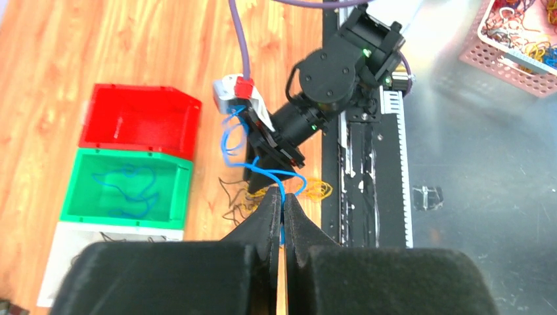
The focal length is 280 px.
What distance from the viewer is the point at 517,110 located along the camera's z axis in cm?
58.7

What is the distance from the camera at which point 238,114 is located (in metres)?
0.37

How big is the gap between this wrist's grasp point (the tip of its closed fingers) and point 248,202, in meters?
0.39

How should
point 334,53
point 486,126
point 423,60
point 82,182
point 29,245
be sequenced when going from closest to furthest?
point 334,53, point 82,182, point 29,245, point 486,126, point 423,60

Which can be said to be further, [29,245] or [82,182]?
[29,245]

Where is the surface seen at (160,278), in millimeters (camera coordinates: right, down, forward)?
(-14, 13, 32)

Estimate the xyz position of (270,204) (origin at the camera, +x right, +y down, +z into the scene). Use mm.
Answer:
(-5, 18, 119)

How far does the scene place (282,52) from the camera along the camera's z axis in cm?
61.1

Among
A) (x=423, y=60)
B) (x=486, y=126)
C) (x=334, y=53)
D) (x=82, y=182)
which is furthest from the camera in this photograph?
(x=423, y=60)

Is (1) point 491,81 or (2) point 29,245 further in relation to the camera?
(1) point 491,81

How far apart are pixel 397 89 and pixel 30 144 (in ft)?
2.43

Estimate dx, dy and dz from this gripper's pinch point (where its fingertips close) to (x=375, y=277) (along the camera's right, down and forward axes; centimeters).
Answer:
(1.1, -0.5, -11.7)

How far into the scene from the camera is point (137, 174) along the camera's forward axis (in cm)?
53.4

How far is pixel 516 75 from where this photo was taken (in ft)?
1.88

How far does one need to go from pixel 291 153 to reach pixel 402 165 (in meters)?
0.28

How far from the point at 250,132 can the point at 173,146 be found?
24.0 cm

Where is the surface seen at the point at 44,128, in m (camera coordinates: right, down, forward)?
(-0.474, -0.062, 0.555)

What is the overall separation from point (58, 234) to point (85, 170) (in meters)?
0.11

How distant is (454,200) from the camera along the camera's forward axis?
1.755 feet

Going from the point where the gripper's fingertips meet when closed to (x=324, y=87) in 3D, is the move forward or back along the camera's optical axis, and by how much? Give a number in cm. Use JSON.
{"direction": "forward", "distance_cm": 14.2}

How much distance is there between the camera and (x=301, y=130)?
367 mm

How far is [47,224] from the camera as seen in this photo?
0.51 m

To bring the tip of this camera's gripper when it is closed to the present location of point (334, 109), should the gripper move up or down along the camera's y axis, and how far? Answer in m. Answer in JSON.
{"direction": "up", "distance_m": 0.074}

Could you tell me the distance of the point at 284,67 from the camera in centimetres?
60.1

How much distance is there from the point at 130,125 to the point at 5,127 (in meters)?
0.24

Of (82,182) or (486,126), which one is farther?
(486,126)

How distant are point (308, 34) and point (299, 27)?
0.086 feet
